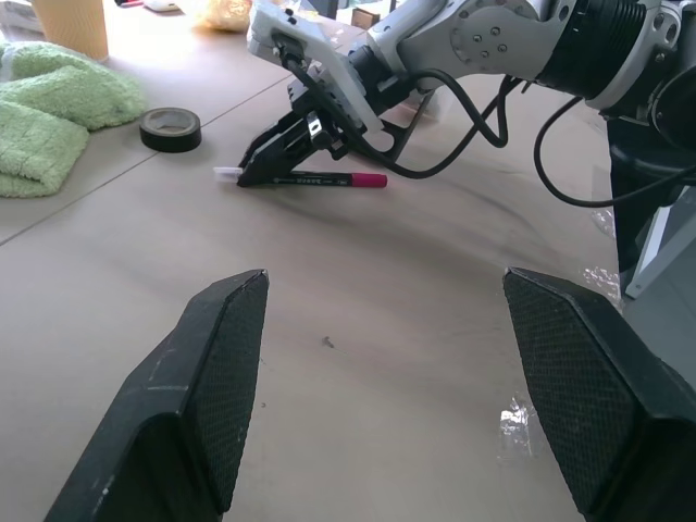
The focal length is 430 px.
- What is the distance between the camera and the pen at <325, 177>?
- 35.1 centimetres
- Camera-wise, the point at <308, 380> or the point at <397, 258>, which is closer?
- the point at <308, 380>
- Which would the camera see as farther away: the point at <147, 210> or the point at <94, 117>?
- the point at <94, 117>
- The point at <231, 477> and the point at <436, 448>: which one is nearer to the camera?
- the point at <231, 477>
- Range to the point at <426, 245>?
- 32.3 centimetres
